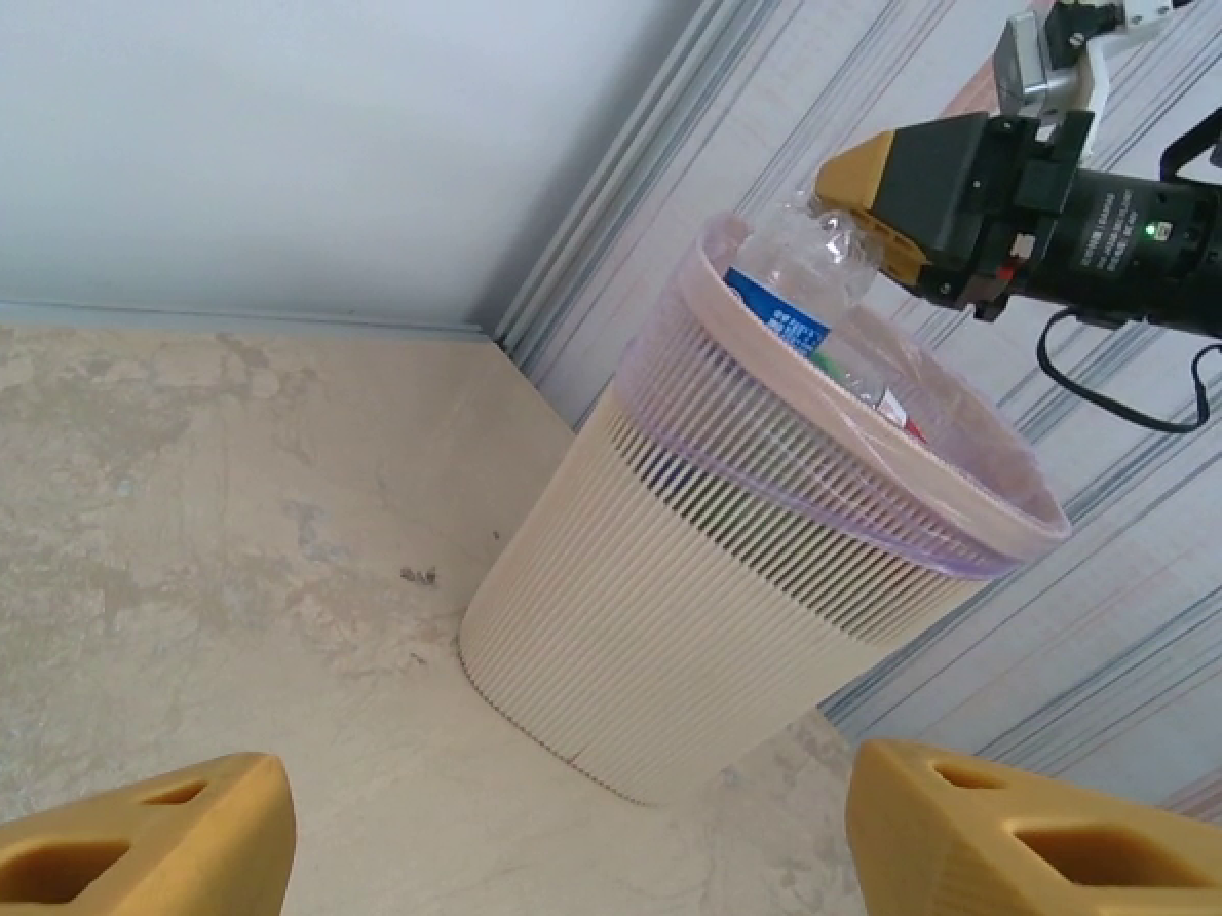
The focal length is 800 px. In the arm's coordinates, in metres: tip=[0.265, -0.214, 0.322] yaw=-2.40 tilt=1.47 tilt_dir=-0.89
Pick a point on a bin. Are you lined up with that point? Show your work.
Bin: at (689, 617)
Going straight down, the gripper lands: below the picture
Gap right in the picture ≈ 0.176 m
Gap up in the picture ≈ 0.278 m
Picture right, in the arm's axes = (cos(yaw), sin(yaw)) = (cos(-2.40), sin(-2.40)) = (-0.737, -0.675)
Picture up, in the arm's axes = (-sin(yaw), cos(yaw)) = (0.675, -0.737)
Move = gap right × picture right + gap up × picture up = 0.176 × (-0.737, -0.675) + 0.278 × (0.675, -0.737) = (0.058, -0.324) m
Target = tip + move = (0.265, -0.214) + (0.058, -0.324) = (0.323, -0.538) m
Distance to move = √(0.058² + (-0.324)²) = 0.329 m
Lined up (within 0.02 m)? 0.329 ≥ 0.02, so no
